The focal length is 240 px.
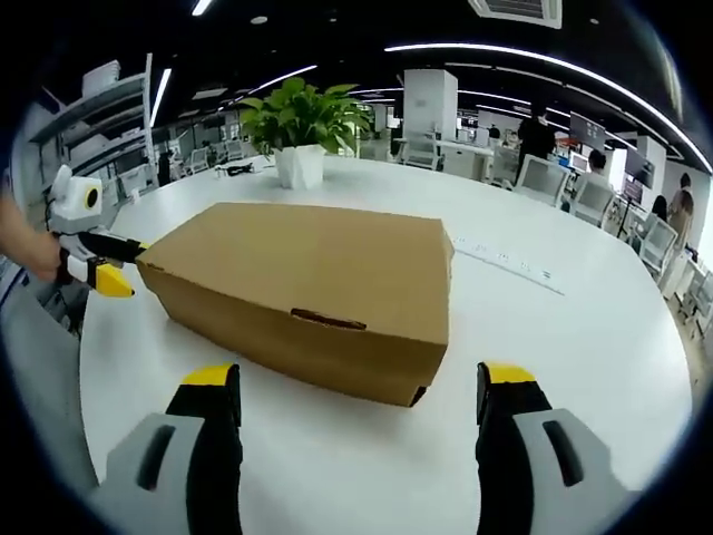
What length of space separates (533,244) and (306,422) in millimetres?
479

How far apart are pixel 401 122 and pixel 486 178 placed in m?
3.237

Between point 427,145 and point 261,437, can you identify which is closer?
point 261,437

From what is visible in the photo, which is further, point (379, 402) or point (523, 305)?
point (523, 305)

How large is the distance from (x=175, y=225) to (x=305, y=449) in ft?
2.038

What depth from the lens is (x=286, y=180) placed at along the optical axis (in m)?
0.651

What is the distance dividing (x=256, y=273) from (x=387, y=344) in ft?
0.315

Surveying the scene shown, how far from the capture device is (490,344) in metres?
0.199

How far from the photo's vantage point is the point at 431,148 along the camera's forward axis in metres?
2.795

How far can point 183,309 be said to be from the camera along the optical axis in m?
0.179

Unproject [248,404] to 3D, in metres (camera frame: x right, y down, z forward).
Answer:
(-0.089, 0.115, 0.152)

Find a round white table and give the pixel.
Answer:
[579,357]

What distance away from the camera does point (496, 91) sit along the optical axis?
382.4 centimetres

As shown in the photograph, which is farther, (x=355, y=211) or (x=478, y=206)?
(x=478, y=206)

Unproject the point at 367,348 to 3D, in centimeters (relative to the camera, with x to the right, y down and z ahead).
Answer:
(0.5, 4.4, 11.5)

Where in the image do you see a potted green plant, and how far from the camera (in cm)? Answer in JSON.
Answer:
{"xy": [301, 123], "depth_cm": 53.2}

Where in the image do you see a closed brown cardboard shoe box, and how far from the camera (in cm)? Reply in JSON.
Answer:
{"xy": [312, 283], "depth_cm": 13.8}

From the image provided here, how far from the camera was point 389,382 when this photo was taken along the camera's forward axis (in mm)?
133

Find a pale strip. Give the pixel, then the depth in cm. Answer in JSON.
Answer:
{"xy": [502, 262], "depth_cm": 32.4}

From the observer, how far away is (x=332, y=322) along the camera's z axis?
11.4cm

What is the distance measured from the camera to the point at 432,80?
385.2 centimetres
